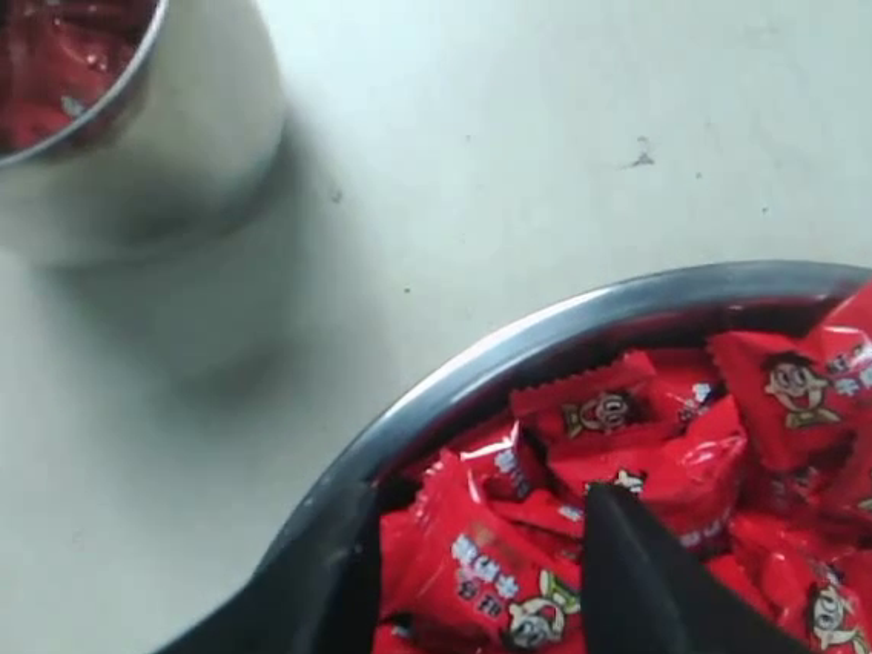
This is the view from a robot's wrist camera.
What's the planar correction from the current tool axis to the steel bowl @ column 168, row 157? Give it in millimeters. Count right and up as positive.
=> (-55, 55)
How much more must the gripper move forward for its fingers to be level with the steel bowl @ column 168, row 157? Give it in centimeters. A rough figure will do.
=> 3
